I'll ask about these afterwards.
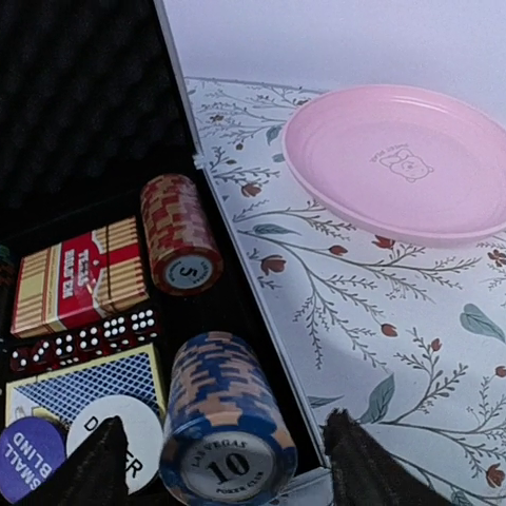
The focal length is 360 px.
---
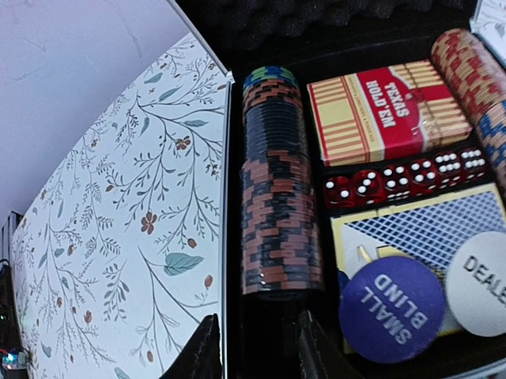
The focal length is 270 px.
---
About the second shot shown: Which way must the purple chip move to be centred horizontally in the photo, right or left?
left
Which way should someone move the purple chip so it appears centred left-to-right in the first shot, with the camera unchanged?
right
